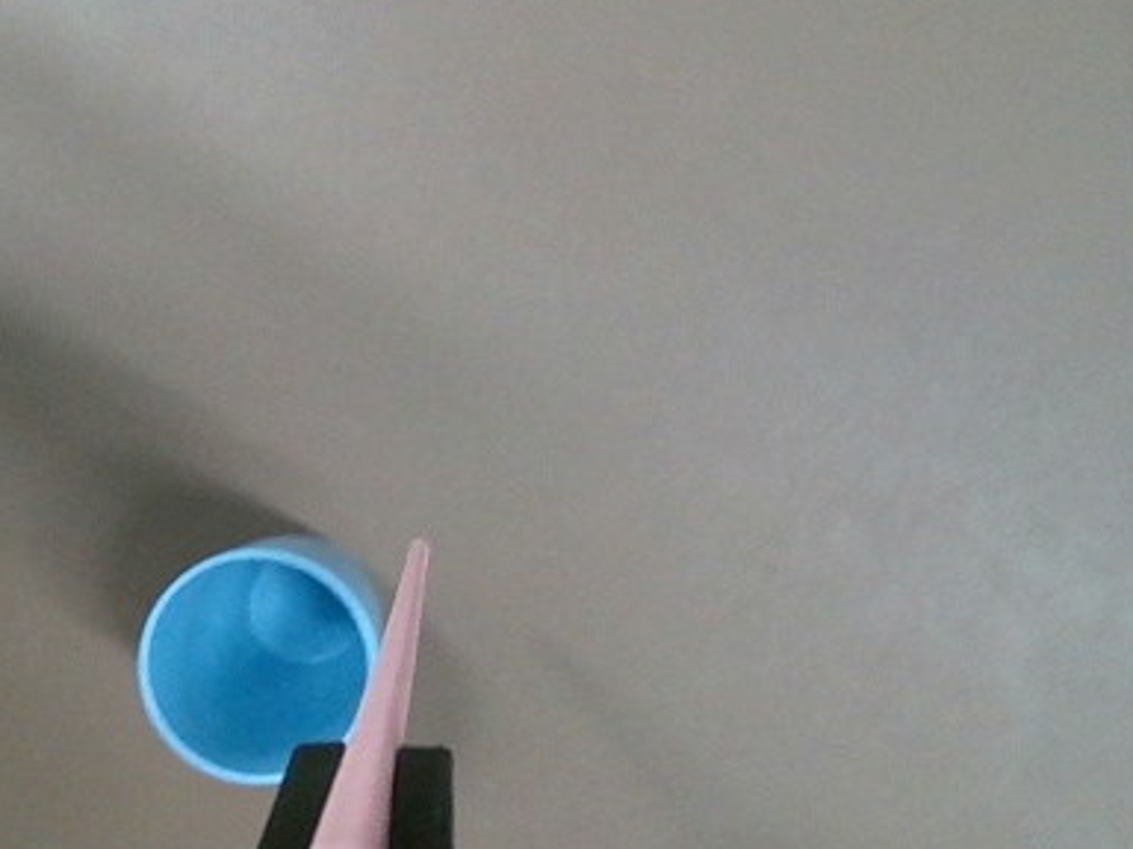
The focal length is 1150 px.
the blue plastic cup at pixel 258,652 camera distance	46.1 centimeters.
